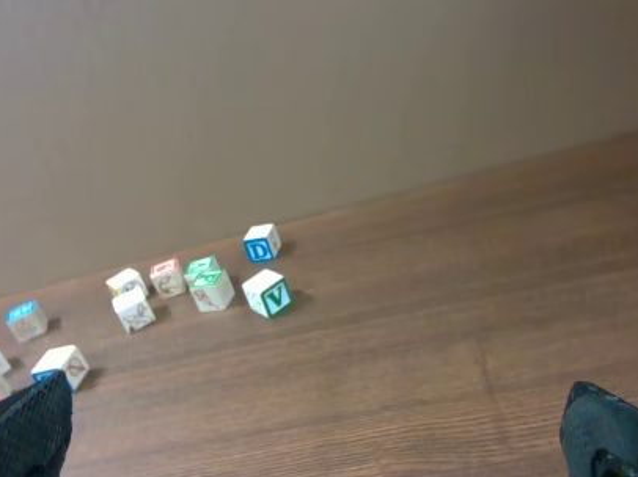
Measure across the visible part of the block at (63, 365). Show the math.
True size ≈ 4.0 cm
Edge pixels: (41, 359), (86, 372)
Size in the image = √((86 − 41)² + (372 − 359)²) = 47 px
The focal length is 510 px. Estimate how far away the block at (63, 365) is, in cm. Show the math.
Depth = focal length × true size / size in the image = 510 × 4.0 / 47 = 43.4 cm
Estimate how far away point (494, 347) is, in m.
0.348
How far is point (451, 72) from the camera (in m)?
0.565
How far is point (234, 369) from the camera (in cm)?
40.7
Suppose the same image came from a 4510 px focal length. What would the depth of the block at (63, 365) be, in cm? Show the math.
Depth = focal length × true size / size in the image = 4510 × 4.0 / 47 = 383.8 cm
